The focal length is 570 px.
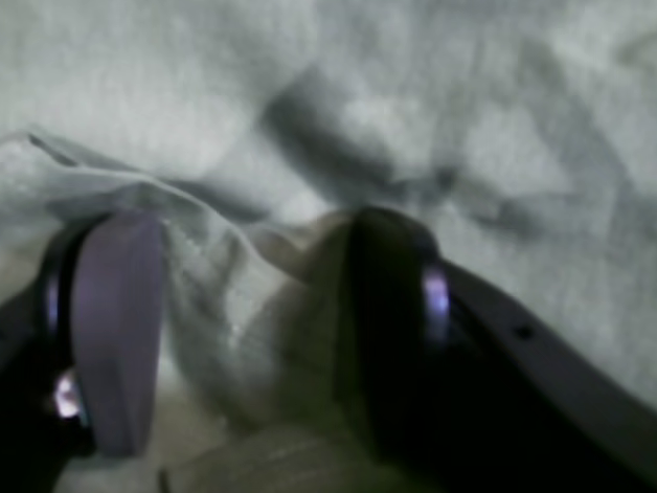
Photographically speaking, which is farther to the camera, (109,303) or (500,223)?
(500,223)

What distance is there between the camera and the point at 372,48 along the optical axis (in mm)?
106

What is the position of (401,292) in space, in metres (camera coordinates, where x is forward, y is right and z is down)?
(0.091, 0.011, 0.007)

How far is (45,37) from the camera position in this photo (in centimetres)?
9.9

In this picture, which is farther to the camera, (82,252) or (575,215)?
(575,215)

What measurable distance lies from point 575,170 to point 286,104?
5.4 centimetres

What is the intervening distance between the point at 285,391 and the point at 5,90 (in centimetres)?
7.6

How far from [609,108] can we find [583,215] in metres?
0.02

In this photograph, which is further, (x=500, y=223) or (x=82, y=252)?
(x=500, y=223)

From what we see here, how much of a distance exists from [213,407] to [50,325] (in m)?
0.04

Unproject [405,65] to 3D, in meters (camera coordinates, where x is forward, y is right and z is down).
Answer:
(0.107, 0.013, -0.032)

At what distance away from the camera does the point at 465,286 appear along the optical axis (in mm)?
94

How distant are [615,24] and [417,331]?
0.226ft

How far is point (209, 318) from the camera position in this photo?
102 millimetres

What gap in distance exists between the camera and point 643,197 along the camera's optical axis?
115 mm

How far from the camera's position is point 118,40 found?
10.1 cm

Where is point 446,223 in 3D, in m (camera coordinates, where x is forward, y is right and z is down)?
(0.112, 0.021, -0.004)

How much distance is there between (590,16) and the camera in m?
0.11

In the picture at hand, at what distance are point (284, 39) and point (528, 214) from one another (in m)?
0.06

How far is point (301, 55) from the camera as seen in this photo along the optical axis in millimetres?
104

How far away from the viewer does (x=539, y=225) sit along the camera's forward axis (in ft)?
0.37
